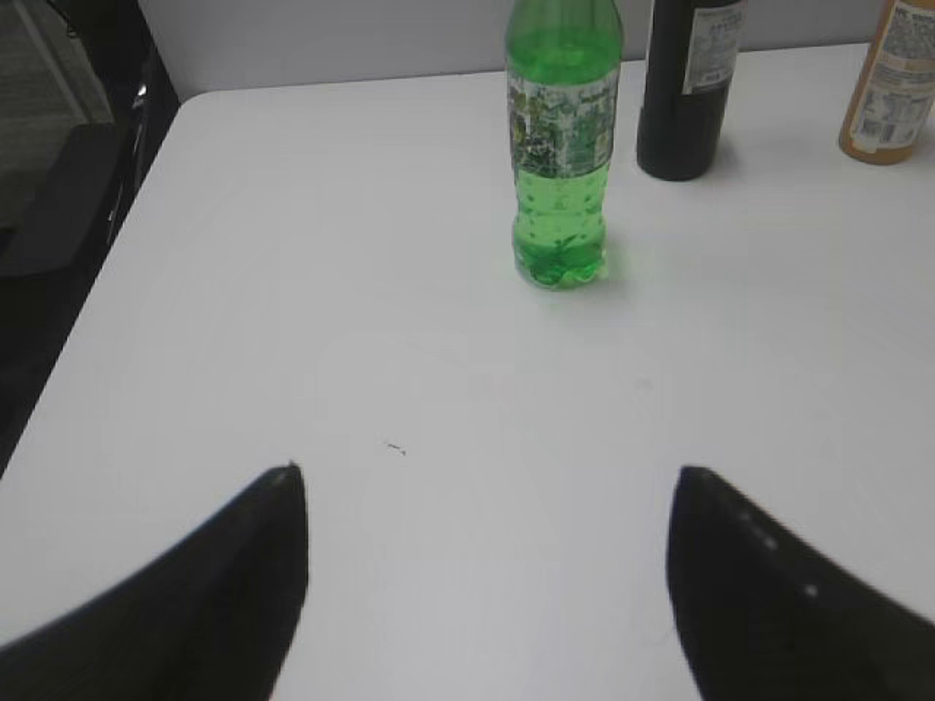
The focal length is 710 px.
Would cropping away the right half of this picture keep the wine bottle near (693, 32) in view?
no
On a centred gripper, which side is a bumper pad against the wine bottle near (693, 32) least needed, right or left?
left
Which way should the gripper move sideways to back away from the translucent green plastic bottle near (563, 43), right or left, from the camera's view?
left
